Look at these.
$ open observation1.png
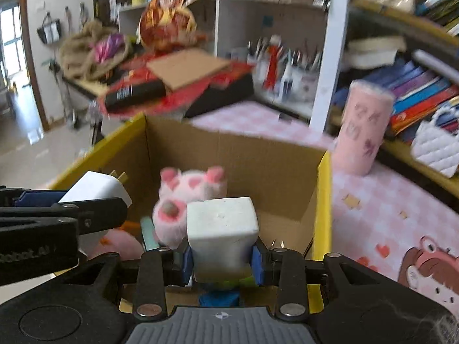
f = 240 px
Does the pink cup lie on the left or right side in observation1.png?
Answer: right
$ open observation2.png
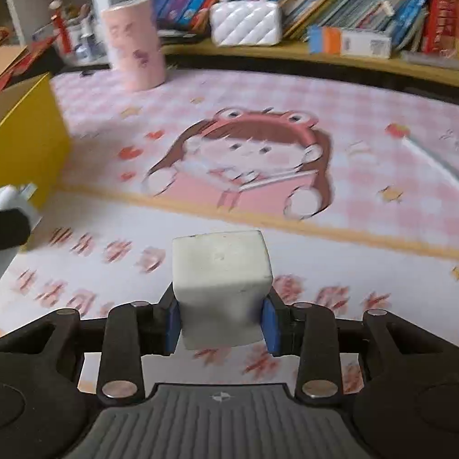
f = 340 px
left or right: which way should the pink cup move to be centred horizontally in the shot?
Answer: right
